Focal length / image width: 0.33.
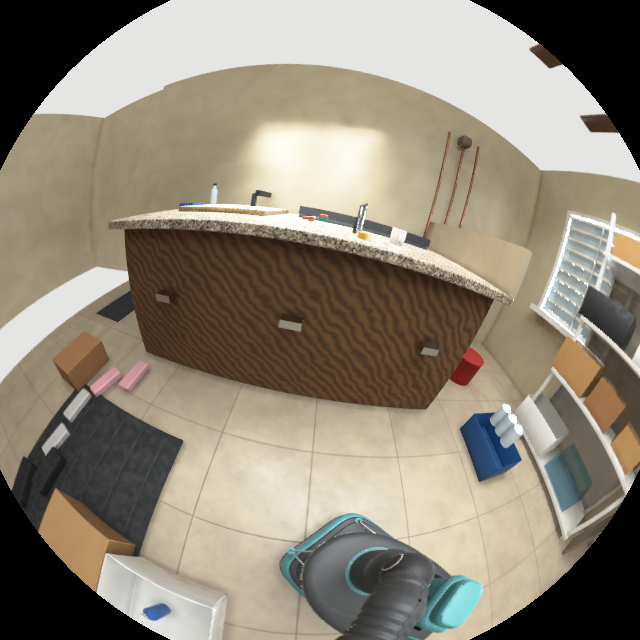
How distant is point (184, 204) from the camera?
111.2cm

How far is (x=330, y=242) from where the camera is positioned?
745 mm

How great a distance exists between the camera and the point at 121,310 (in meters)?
1.480

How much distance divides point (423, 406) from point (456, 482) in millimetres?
596

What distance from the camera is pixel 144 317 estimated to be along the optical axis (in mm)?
1044

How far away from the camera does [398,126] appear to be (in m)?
1.326

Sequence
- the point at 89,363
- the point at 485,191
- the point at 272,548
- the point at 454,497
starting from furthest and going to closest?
the point at 485,191 > the point at 89,363 > the point at 454,497 > the point at 272,548

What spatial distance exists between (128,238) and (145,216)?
0.532 ft

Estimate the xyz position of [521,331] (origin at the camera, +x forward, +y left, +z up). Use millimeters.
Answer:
(1744, -2427, -139)

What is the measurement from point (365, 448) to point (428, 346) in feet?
2.111

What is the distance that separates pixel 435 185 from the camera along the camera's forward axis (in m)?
1.589

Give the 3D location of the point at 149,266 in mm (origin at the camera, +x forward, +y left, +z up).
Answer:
(877, 933, 293)

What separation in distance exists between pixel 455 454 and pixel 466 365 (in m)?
0.814

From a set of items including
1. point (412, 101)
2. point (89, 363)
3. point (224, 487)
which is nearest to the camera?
point (224, 487)

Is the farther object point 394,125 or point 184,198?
point 184,198

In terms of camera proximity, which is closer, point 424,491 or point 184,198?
point 424,491

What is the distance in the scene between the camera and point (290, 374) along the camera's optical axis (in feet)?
3.833

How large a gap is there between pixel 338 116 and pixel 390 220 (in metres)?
1.170

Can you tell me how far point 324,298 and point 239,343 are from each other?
0.525 metres

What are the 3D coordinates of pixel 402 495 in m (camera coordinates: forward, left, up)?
(0.756, -0.415, -0.882)

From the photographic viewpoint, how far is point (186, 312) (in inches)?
39.62

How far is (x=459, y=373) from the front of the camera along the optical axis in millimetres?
1569
